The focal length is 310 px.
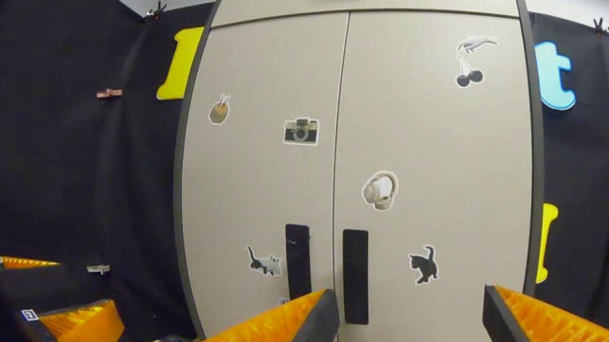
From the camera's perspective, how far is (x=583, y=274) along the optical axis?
0.653m

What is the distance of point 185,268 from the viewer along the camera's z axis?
484mm

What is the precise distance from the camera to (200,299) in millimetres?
477

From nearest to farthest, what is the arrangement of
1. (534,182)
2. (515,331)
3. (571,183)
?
(515,331) < (534,182) < (571,183)

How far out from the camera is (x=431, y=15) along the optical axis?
14.25 inches

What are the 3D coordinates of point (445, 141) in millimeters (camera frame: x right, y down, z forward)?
(176, -43, 345)

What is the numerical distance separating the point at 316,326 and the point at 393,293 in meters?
0.278

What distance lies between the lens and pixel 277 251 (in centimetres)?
43.2

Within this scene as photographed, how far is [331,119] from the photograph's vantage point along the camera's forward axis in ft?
1.325

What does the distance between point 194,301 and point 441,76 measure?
1.924 feet

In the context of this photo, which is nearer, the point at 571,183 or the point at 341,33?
the point at 341,33

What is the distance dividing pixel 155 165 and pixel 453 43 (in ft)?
3.226

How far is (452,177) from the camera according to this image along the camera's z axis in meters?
0.340

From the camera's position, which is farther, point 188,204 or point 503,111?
point 188,204

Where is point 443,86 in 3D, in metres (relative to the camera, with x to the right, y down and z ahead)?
(0.178, -0.128, 0.350)

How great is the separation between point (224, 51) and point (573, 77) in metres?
1.142

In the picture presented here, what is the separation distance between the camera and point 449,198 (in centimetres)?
33.9
